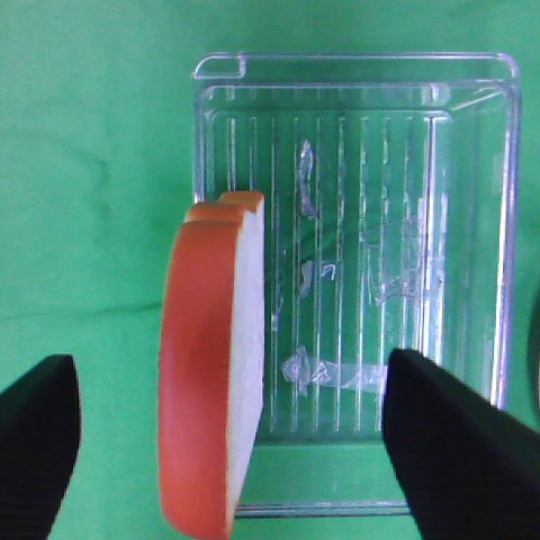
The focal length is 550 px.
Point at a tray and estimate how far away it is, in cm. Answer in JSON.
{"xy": [378, 168], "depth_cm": 27.7}
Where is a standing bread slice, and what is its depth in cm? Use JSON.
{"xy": [197, 371], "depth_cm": 14.5}
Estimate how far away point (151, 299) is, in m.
0.281
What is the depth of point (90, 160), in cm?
27.1
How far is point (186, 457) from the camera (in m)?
0.147
